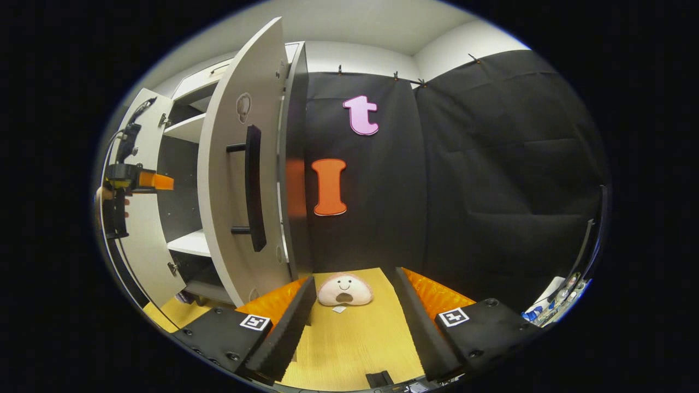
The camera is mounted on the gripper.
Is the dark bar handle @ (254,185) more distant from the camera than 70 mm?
yes

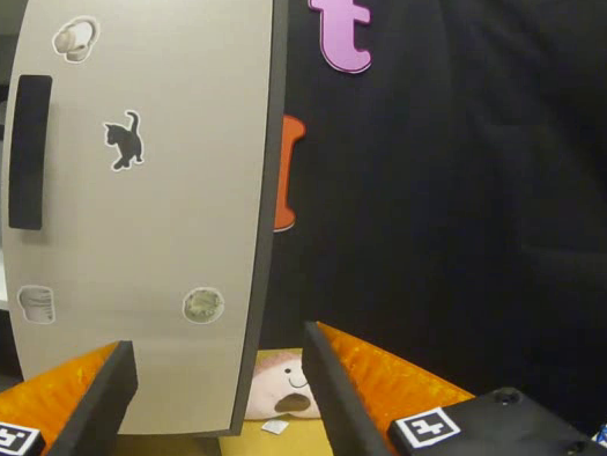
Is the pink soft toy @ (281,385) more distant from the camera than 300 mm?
yes

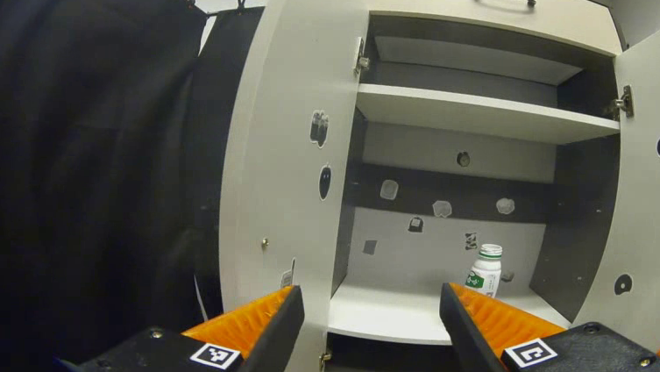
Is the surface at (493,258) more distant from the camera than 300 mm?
yes

